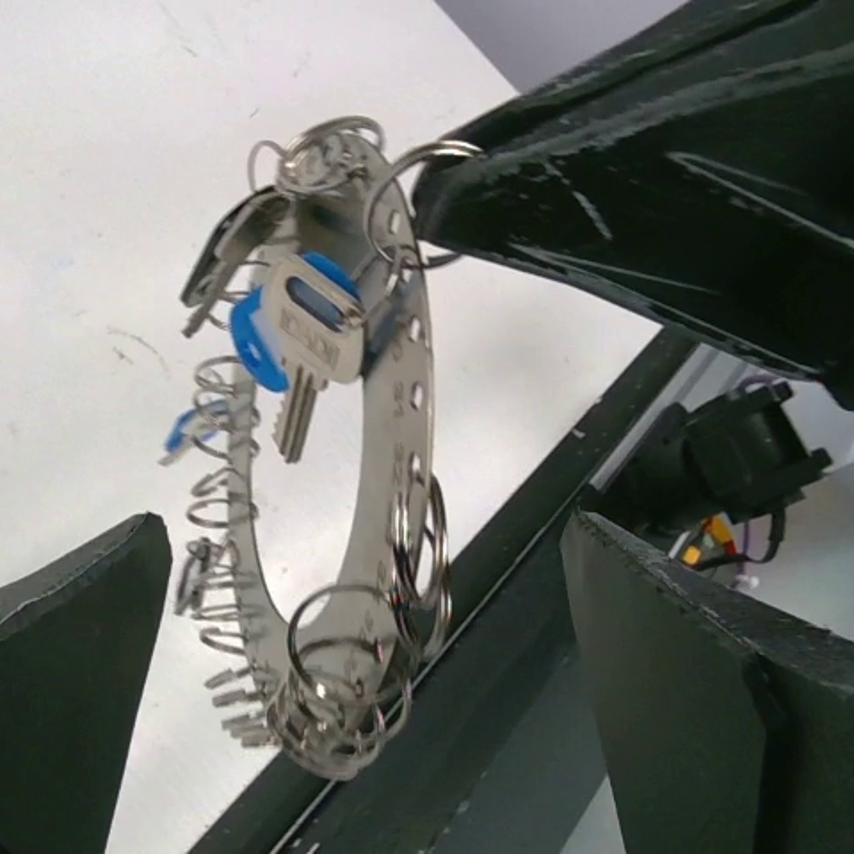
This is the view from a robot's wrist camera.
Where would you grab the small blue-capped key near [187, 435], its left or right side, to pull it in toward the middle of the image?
right

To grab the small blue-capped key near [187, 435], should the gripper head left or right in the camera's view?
left

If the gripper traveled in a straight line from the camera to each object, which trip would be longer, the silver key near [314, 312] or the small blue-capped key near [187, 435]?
the small blue-capped key

